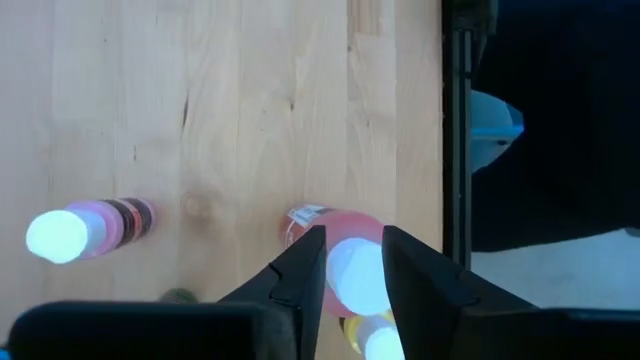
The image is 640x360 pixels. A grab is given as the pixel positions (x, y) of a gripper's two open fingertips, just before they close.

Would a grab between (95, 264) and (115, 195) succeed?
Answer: Yes

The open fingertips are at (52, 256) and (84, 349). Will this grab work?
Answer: No

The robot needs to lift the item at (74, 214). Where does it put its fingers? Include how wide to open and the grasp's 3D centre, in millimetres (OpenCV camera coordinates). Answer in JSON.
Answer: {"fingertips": [[83, 183], [103, 273]], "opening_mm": 54, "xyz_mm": [-135, 27, 188]}

